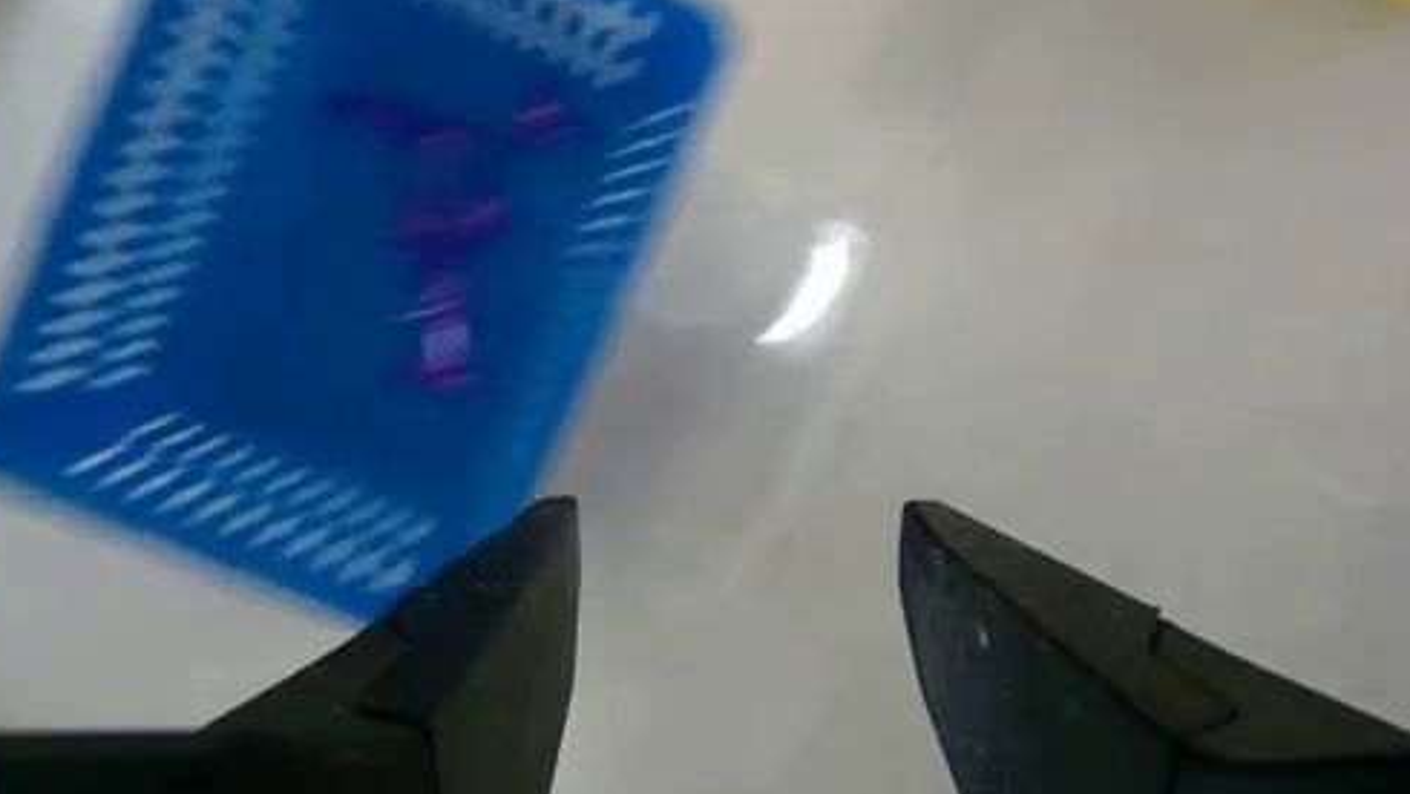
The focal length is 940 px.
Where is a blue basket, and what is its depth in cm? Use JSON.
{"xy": [358, 211], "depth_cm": 24.2}
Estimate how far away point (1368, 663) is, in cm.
29.1
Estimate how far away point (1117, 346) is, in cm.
27.3
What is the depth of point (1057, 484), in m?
0.275
